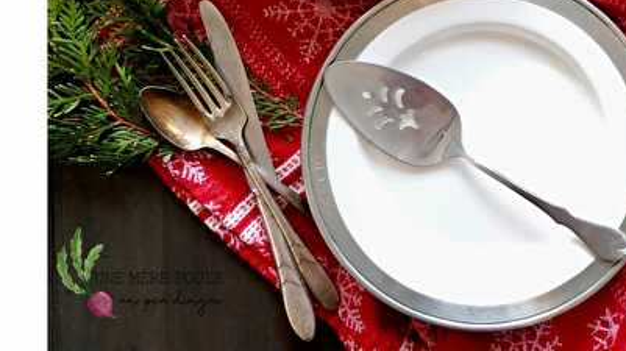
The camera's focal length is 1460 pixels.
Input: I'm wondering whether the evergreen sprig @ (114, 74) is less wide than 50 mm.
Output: no
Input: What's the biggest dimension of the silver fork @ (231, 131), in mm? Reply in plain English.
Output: 198 mm, roughly.
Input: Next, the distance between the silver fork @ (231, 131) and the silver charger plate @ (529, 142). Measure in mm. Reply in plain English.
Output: Estimated: 182 mm.
